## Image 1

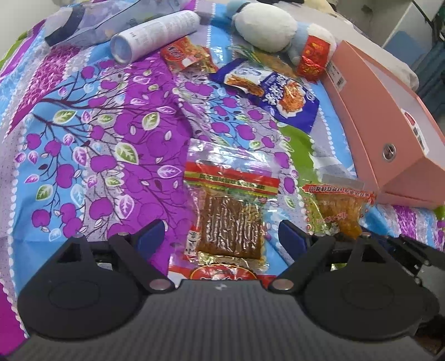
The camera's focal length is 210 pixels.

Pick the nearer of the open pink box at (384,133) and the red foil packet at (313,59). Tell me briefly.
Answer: Pretty sure it's the open pink box.
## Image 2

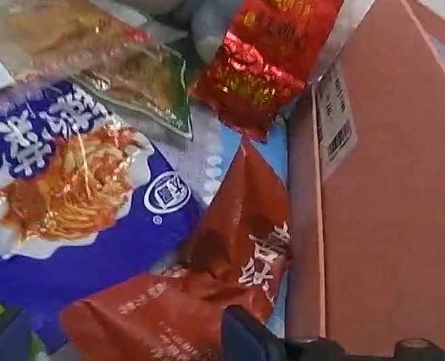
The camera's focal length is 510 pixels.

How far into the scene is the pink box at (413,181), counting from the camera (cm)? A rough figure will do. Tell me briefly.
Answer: The pink box at (413,181) sits about 18cm away.
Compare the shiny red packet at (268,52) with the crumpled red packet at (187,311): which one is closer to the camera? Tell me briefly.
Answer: Should be the crumpled red packet.
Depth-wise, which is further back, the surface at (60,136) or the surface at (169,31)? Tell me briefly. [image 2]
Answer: The surface at (169,31) is more distant.
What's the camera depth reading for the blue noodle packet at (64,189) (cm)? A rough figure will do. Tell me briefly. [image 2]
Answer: I'd estimate 20cm.
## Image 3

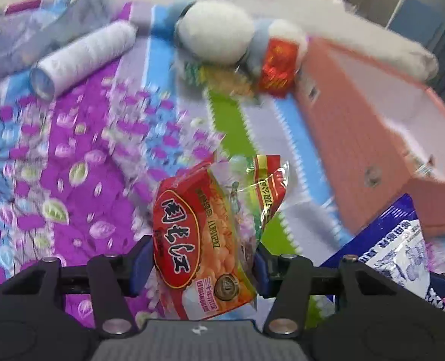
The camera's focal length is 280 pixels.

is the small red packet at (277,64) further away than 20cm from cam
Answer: yep
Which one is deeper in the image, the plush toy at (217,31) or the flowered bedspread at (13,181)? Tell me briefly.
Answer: It would be the plush toy.
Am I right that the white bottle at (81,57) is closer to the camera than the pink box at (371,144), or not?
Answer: nope
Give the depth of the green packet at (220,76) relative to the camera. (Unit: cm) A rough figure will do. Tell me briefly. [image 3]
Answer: 43cm from the camera.
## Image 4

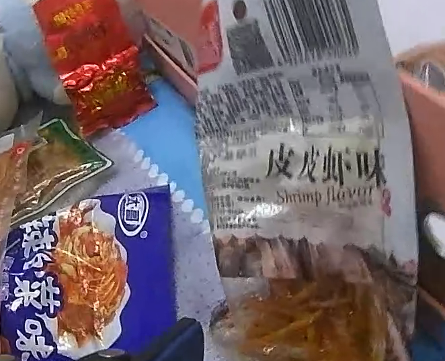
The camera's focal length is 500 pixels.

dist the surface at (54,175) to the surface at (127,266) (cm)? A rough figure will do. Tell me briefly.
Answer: Close to 8cm.
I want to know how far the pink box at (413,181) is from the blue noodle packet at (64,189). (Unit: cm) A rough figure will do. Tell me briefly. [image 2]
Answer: roughly 14cm
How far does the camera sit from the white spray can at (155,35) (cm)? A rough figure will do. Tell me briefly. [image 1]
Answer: The white spray can at (155,35) sits about 27cm away.
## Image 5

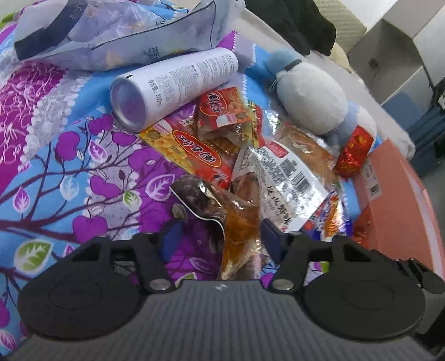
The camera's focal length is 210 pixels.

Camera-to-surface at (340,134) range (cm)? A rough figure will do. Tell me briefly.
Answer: Around 33cm.
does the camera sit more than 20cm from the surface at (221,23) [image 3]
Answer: yep
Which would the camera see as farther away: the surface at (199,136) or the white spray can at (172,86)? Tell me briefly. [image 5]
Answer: the surface at (199,136)
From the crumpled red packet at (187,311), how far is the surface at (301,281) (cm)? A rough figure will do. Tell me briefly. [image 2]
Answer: Approximately 7cm.
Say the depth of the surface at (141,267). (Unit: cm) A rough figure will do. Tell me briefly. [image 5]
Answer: It's roughly 7cm from the lens.
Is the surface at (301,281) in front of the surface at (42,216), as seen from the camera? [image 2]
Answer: nope
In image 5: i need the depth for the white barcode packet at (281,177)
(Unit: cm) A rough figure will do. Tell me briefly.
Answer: The camera is 22cm from the white barcode packet at (281,177).
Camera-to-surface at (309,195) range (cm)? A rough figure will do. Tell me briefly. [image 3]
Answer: It's 34cm away.
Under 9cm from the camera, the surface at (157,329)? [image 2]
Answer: nope
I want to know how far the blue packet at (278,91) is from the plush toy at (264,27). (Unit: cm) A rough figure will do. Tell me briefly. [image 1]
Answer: Looks like 16cm.
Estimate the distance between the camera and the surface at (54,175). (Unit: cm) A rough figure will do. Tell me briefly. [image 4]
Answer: I'd estimate 29cm.
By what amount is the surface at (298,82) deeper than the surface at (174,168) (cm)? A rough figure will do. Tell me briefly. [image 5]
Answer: It's 12cm deeper.
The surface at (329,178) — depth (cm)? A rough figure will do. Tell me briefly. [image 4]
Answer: I'd estimate 14cm.
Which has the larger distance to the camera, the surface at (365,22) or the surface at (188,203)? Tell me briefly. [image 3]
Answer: I'd go with the surface at (365,22).
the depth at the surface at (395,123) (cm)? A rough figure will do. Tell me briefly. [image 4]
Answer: 12cm or so.
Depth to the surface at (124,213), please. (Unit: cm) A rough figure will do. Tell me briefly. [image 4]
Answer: Close to 26cm.
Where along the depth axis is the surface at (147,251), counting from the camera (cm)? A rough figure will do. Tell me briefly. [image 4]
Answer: Roughly 24cm.
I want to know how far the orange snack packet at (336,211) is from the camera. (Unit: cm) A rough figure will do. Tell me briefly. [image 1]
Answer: 21cm, roughly.
